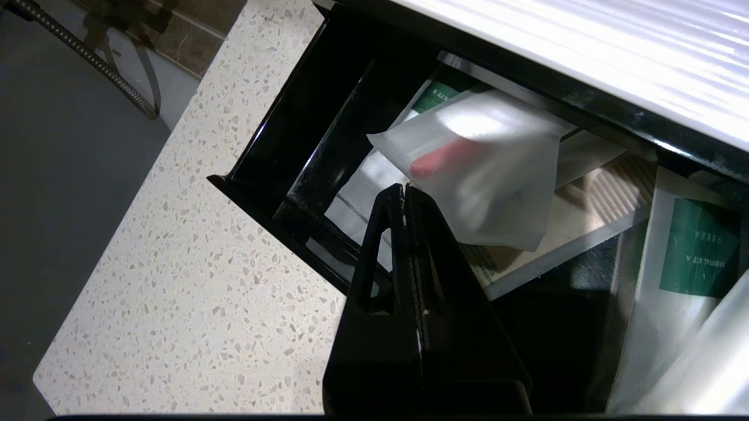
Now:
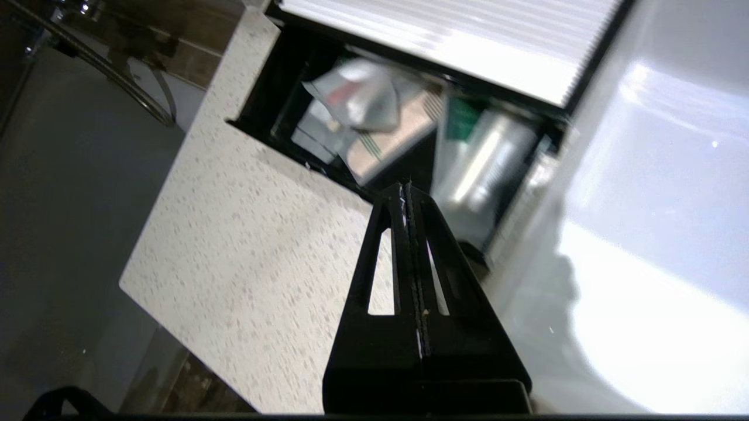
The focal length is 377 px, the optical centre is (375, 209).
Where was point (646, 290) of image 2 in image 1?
out of view
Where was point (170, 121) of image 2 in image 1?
[153, 114]
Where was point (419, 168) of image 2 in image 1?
[567, 308]
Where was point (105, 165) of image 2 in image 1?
[75, 151]
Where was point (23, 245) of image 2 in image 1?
out of view
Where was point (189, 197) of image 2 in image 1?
[148, 263]
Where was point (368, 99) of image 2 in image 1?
[499, 182]
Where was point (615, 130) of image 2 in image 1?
out of view
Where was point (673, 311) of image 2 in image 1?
out of view
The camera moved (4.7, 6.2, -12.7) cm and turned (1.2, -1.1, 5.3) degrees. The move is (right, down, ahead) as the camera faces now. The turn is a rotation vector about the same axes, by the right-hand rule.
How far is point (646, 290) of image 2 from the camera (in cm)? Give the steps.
In image 1: out of view, so can't triangulate
Estimated depth: about 23.7 cm
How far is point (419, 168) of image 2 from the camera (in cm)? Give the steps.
In image 1: (567, 308)
Lens distortion: small
Corrected for the turn = (567, 308) rotated by (-1.2, 1.1, -5.3) degrees = (586, 299)
Shift in x = 586 - 419 = 167 px
Pixels from centre = 586 - 375 = 211 px
Depth = (focal length * move right - pixels from centre * move ahead) / shift = (377 * 4.7 - 211 * (-12.7)) / 167 = (1771.9 - (-2679.7)) / 167 = 4451.6 / 167 = 26.7 cm
